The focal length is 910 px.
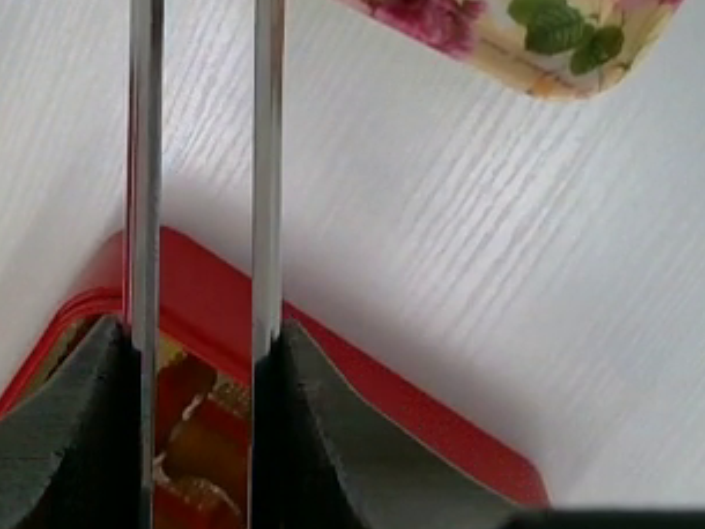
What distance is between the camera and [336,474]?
0.082 m

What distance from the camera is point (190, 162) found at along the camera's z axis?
0.286m

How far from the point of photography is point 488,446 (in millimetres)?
318

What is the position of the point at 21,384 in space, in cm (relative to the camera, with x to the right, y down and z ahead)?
(-9.7, 3.6, 25.7)

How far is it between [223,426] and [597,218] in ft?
0.435

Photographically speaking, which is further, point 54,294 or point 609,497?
point 609,497

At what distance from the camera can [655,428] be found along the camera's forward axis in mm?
325

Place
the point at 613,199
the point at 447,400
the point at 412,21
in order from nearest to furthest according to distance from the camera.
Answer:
the point at 412,21 → the point at 613,199 → the point at 447,400

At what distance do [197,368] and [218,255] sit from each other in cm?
4.4

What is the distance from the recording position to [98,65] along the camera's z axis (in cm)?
27.3

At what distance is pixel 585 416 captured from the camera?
0.323 meters

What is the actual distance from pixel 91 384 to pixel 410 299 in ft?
0.679

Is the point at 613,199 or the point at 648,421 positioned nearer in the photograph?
the point at 613,199

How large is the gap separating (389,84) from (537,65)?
0.140 feet

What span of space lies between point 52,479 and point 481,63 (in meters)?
0.206

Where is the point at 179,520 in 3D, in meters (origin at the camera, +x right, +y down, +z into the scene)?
(-0.055, 0.081, 0.285)

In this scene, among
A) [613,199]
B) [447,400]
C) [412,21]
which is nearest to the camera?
[412,21]

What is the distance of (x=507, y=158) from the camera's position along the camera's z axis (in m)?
0.287

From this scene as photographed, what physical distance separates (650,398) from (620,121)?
0.097m

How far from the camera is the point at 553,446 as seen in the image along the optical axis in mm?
328

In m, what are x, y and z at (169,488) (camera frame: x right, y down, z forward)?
(-0.057, 0.070, 0.279)

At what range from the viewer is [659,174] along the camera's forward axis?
289mm
